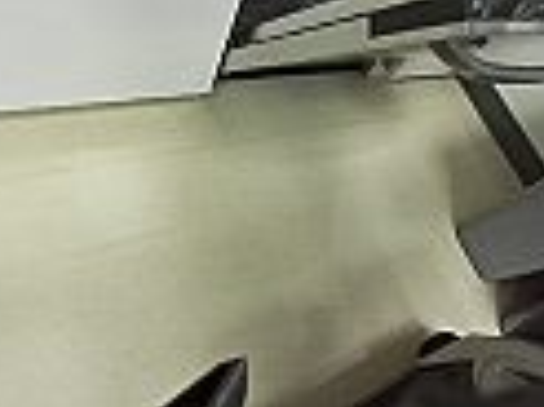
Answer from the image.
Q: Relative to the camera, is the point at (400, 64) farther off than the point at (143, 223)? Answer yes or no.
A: yes
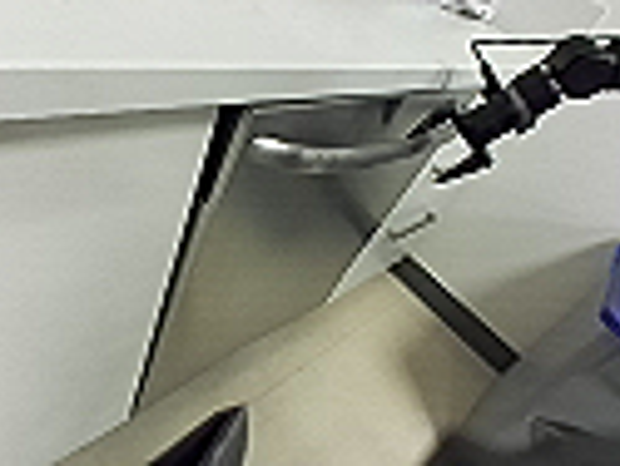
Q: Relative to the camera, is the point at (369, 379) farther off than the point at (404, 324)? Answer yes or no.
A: no
